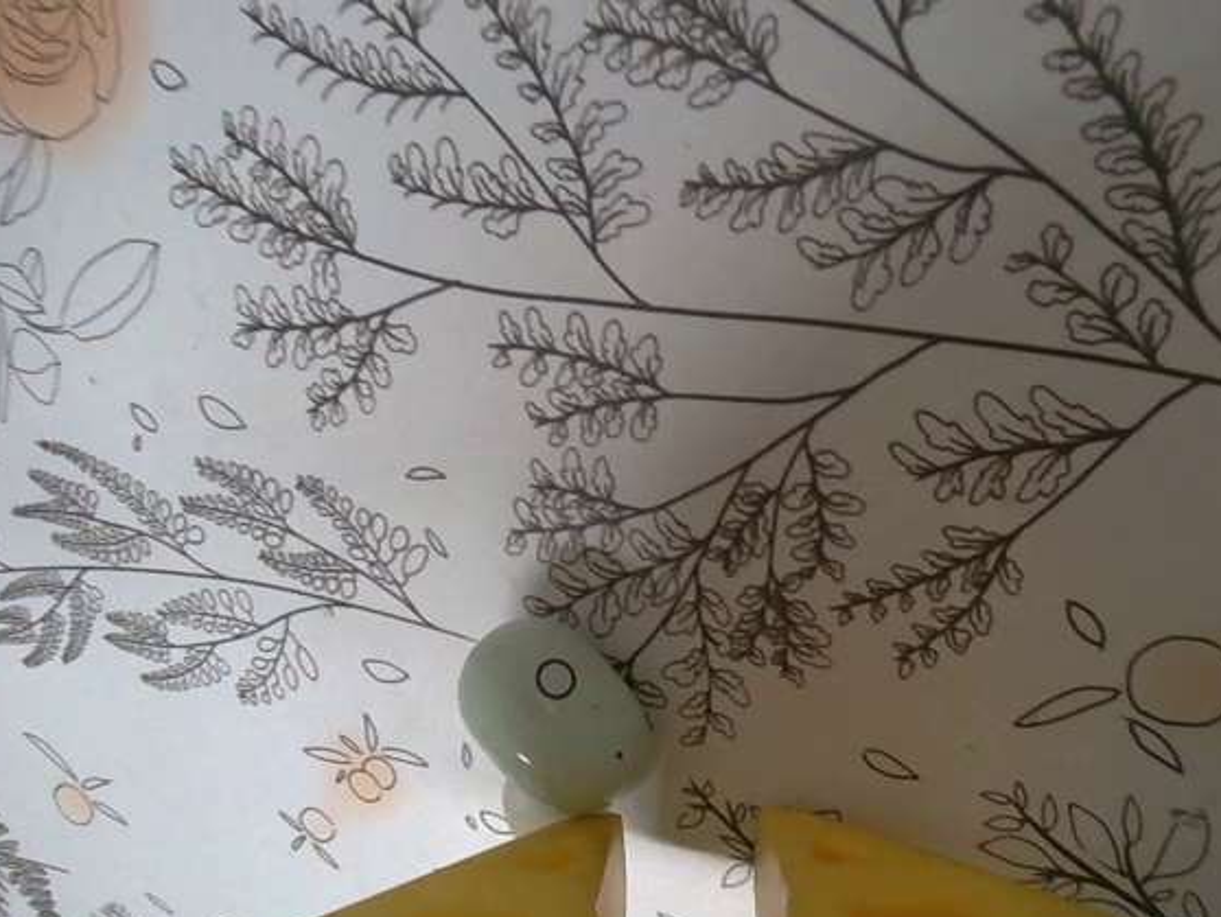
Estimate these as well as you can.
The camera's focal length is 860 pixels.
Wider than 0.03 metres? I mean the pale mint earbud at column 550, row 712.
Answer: no
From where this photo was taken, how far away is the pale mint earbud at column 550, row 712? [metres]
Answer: roughly 0.089 metres
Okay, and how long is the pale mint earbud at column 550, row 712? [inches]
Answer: roughly 0.9 inches
